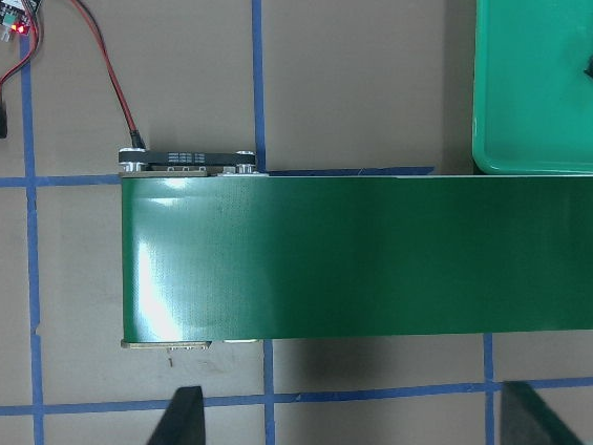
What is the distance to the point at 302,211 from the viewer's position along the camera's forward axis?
1.468ft

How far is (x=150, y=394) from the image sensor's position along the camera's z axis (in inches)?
20.56

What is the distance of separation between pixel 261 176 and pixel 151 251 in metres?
0.12

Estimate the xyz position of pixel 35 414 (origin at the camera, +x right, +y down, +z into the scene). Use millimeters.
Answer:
(-275, 202, 520)

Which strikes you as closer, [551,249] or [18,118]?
[551,249]

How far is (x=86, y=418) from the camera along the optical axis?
20.52 inches

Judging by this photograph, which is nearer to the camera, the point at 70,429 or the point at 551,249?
the point at 551,249

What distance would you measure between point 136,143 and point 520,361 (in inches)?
18.73

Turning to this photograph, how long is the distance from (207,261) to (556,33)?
44.8cm

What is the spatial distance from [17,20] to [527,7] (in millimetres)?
540

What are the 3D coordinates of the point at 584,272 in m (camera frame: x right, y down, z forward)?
(0.273, 0.047, 0.455)

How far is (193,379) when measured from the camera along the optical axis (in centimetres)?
52.3

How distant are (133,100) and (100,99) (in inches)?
1.36

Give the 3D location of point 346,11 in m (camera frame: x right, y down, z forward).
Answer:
(0.054, -0.227, 0.519)

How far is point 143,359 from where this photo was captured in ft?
1.71

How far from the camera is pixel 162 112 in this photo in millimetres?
517

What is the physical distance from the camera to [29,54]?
0.51 metres

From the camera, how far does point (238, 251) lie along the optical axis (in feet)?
1.47

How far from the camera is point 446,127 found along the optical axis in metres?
0.53

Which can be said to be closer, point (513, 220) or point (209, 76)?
point (513, 220)

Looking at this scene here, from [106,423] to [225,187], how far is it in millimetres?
290
